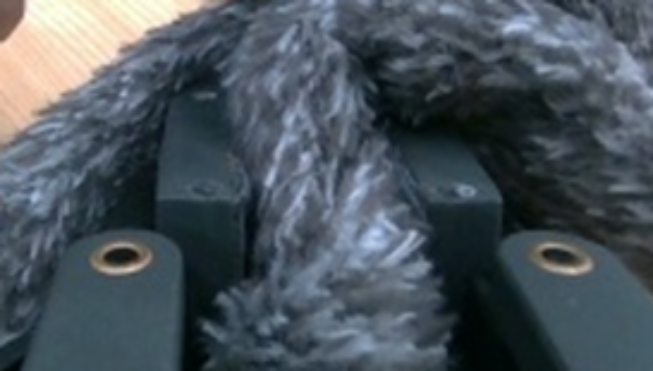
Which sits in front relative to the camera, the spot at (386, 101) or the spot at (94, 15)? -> The spot at (386, 101)
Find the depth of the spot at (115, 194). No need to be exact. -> Roughly 8 cm
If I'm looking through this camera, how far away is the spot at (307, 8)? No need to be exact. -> Roughly 8 cm
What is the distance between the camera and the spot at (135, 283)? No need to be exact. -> Roughly 7 cm
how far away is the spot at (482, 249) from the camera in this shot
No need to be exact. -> Roughly 8 cm
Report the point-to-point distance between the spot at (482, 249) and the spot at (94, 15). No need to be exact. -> Roughly 26 cm
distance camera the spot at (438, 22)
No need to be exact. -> Roughly 8 cm
